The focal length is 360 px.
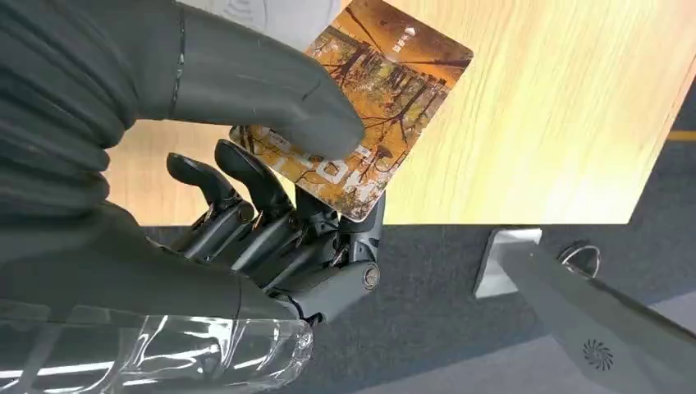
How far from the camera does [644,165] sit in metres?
0.436

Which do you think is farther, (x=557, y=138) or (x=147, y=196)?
(x=557, y=138)

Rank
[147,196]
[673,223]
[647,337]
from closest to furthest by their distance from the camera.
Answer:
[147,196]
[647,337]
[673,223]

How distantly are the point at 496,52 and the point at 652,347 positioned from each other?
116.7 centimetres

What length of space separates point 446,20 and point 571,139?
20.2cm

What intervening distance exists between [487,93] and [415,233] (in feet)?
3.010

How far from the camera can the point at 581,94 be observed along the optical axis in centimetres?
34.6

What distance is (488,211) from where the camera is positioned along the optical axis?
0.350 m

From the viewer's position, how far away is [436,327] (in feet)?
4.626

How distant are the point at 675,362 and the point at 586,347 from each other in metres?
0.218

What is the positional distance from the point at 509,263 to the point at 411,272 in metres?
0.433

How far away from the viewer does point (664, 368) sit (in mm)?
953

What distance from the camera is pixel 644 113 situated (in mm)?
398

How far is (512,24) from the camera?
284mm

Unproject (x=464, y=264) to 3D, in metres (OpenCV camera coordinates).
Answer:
(0.443, 0.248, 1.356)

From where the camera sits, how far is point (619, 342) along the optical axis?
104.5cm

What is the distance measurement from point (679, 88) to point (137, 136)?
553mm

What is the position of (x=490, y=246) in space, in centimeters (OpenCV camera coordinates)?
(53.3, 17.5, 132.9)

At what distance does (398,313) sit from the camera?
4.205ft

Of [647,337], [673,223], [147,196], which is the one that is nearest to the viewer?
[147,196]

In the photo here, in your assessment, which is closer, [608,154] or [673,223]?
[608,154]

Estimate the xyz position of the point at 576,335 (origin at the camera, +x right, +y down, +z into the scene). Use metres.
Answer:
(0.753, 0.447, 1.160)

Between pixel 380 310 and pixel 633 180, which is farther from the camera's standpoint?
pixel 380 310
